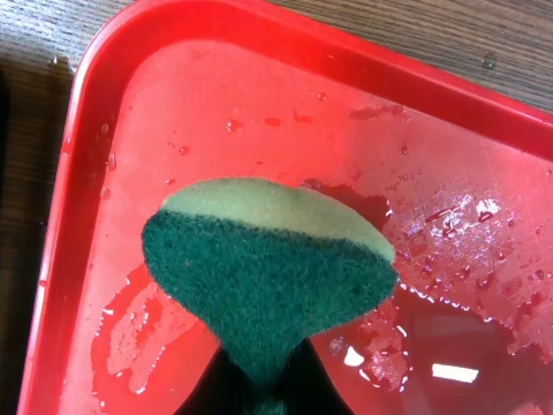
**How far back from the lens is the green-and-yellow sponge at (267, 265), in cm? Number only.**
7.4

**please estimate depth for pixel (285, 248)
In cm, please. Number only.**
7.4

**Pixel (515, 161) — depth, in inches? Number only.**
7.0

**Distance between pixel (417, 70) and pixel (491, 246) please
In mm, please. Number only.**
100

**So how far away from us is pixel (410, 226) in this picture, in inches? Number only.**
7.1

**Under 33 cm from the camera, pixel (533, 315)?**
Yes

